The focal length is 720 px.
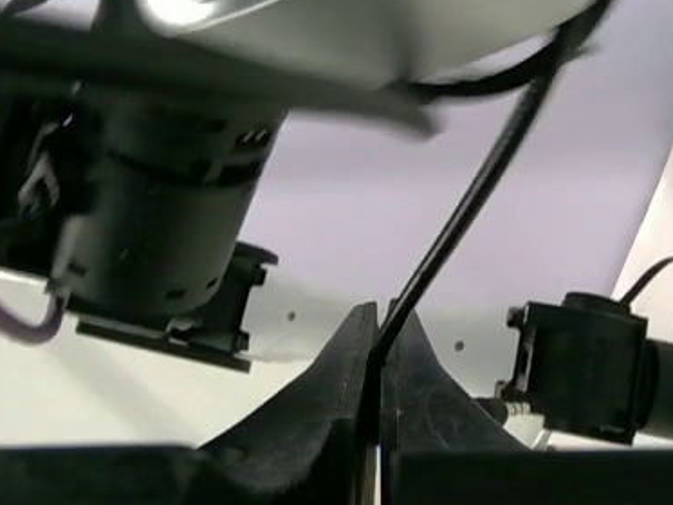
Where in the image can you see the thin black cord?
[471, 210]

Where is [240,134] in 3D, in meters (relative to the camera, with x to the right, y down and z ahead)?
(-0.026, -0.033, 0.202)

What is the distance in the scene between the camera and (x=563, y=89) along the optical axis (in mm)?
656

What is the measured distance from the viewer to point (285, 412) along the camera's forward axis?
90 millimetres

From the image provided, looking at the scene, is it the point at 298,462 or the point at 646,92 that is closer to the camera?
the point at 298,462

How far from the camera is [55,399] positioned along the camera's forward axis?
0.868 meters

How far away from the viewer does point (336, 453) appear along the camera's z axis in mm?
75

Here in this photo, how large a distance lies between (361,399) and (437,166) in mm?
646

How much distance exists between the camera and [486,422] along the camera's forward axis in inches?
3.29

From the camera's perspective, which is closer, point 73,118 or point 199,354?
point 73,118

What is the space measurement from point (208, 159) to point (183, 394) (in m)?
0.715

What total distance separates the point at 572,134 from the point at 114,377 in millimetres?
579

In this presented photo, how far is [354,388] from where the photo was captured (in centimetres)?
9.7

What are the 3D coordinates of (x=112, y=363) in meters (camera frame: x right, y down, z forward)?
(-0.252, 0.125, 0.844)

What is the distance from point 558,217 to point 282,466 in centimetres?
72.0

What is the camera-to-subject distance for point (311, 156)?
0.735 m

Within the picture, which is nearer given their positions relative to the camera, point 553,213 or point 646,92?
point 646,92

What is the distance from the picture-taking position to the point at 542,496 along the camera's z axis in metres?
0.031
